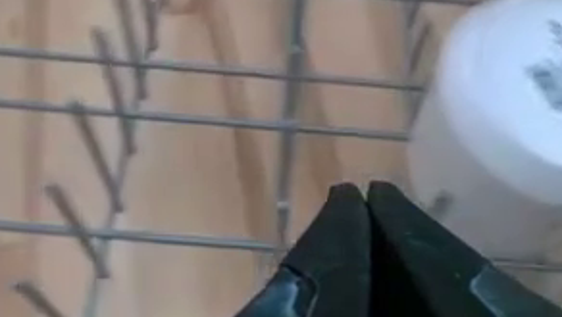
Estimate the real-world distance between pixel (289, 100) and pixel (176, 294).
Approximately 132 millimetres
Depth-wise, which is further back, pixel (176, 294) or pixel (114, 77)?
Pixel (114, 77)
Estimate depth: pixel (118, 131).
Approximately 368 millimetres
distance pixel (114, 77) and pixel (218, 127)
Approximately 70 millimetres
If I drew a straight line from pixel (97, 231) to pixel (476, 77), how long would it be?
Approximately 205 millimetres
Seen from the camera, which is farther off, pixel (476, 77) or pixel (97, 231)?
Pixel (97, 231)
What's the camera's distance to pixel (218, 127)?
Approximately 372 millimetres
